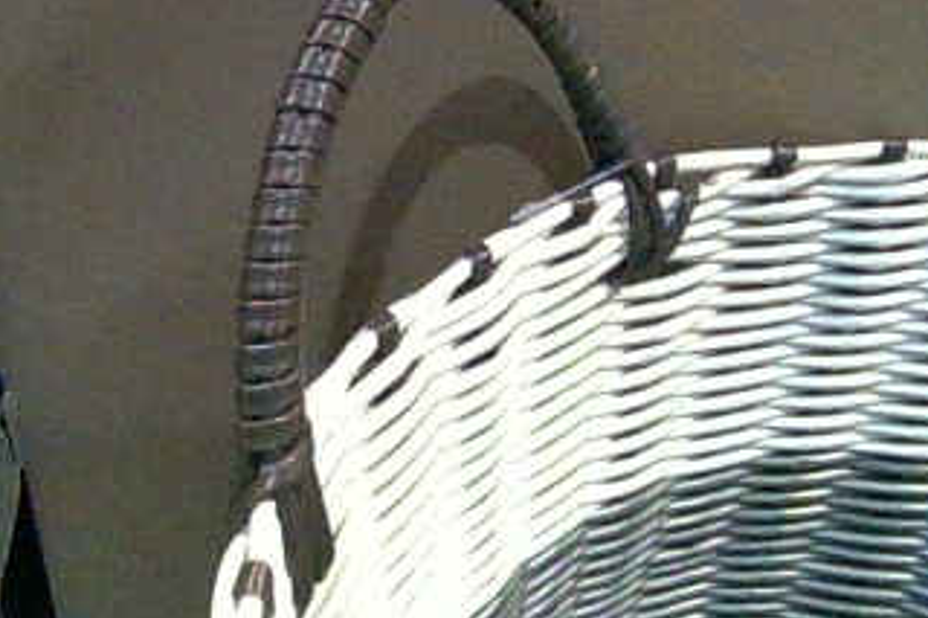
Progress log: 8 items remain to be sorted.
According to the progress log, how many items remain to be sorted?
8 items
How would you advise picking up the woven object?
It should be grasped by its dark, arched handle and lifted gently to avoid straining the weave.
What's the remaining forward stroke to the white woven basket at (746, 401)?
Approx. 19.0 cm.
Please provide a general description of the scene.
A white woven basket with a dark, wrapped handle occupies much of the view against a plain brownish surface. The handle casts a curved shadow on that surface, and part of a dark and light object appears at the left edge.
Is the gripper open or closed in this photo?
The state of the gripper cannot be determined, as its jaws are not clearly visible.
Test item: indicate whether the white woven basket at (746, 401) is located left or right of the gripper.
Right.
